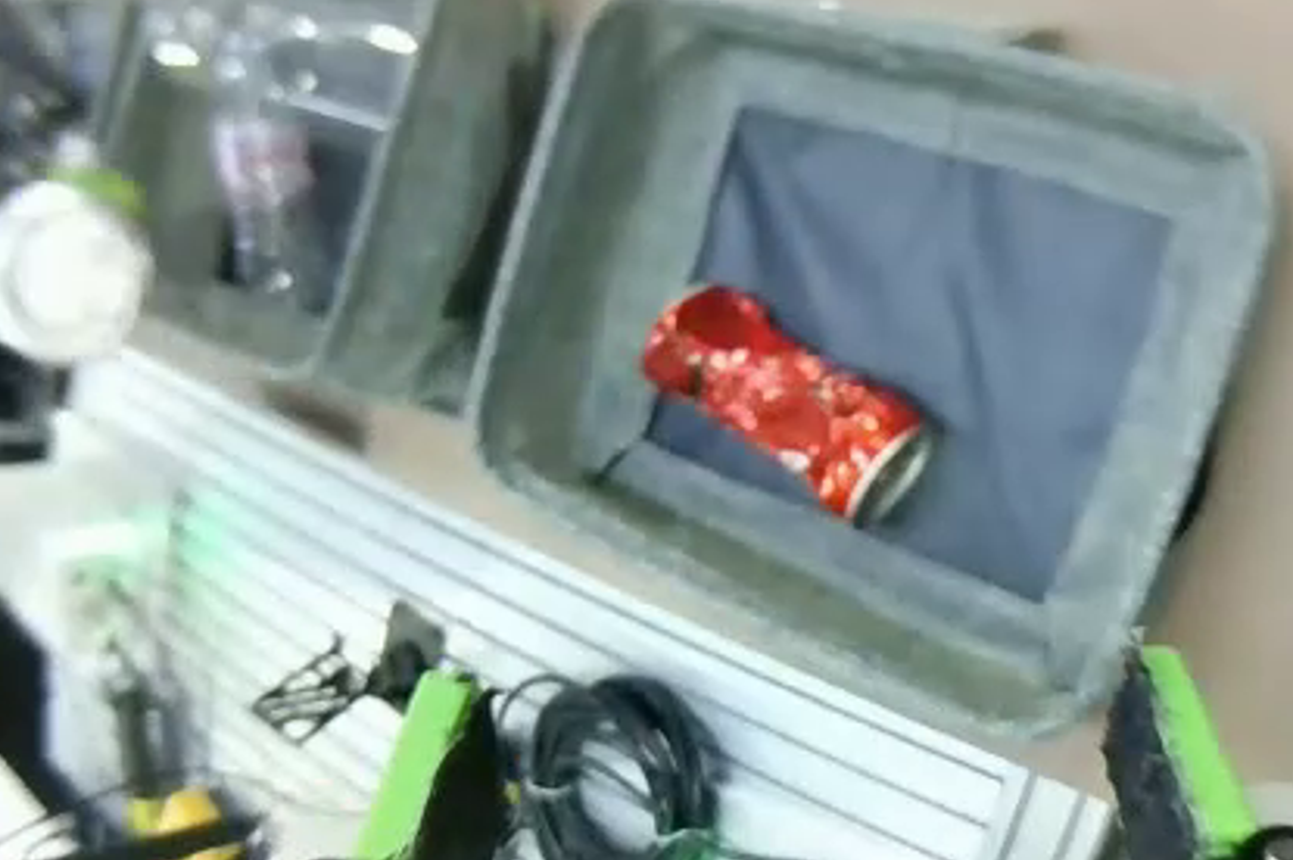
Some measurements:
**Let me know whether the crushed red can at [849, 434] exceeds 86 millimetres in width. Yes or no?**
no

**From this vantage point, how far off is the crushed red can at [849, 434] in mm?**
430 millimetres

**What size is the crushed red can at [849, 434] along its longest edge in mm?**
124 millimetres

